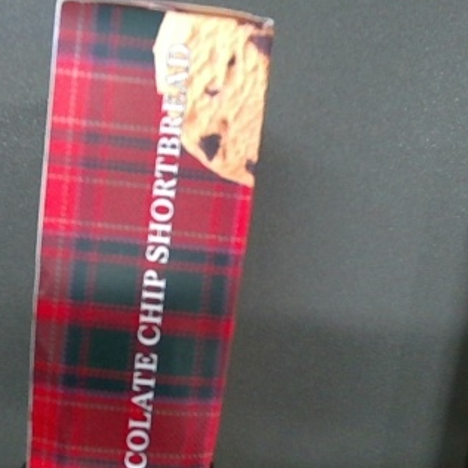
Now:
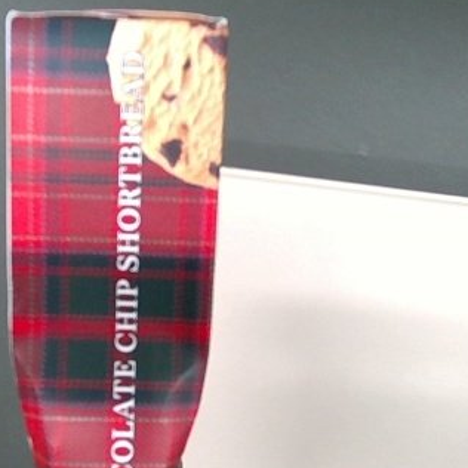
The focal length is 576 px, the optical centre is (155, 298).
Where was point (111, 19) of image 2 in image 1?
moved
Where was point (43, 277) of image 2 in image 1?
moved
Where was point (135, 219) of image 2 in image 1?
moved
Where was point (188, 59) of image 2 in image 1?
moved
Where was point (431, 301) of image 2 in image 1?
out of view
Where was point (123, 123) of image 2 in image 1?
moved
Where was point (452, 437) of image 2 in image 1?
out of view
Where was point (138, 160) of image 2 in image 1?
moved
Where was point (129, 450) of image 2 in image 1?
moved
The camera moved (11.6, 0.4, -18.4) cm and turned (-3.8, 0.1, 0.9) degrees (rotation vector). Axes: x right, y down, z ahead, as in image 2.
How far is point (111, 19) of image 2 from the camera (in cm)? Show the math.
In image 1: it moved, so can't triangulate
Depth by eye ~ 10.2 cm
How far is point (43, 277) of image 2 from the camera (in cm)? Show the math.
In image 1: it moved, so can't triangulate
Depth by eye ~ 11.1 cm
